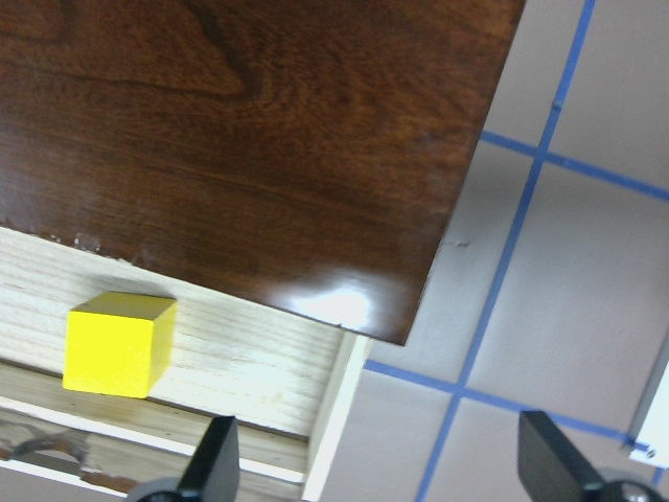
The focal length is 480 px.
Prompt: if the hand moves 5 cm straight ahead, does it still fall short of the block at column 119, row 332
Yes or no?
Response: yes

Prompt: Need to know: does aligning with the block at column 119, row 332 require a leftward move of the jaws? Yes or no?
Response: yes

